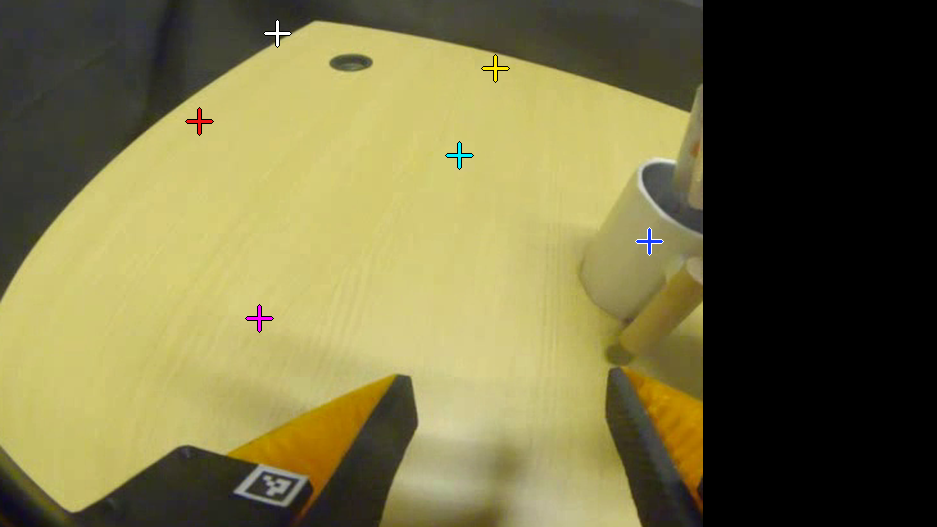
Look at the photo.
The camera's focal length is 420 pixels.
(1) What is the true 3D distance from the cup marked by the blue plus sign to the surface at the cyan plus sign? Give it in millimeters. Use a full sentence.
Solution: The Euclidean distance from the cup marked by the blue plus sign to the surface at the cyan plus sign measures 225 mm.
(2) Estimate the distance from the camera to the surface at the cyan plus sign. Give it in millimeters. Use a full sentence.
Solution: The distance from the camera to the surface at the cyan plus sign is 385 mm.
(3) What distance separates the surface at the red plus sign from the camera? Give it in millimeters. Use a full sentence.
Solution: From the viewpoint of this photo, the surface at the red plus sign is 443 mm away.
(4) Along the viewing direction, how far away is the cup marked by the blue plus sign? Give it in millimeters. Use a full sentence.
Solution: Looking through the camera, the cup marked by the blue plus sign is about 206 mm away.
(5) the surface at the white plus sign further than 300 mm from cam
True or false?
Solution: True
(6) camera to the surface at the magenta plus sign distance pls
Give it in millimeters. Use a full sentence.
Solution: The distance from the camera to the surface at the magenta plus sign is 282 mm.
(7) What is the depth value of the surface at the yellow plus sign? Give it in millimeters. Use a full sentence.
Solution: The surface at the yellow plus sign sits 536 mm from the camera.
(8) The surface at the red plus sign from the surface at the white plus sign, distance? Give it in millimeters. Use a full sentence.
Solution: The surface at the red plus sign and the surface at the white plus sign are 457 mm apart.
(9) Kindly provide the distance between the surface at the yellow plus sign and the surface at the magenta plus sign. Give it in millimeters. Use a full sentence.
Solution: The distance from the surface at the yellow plus sign to the surface at the magenta plus sign is 533 mm.
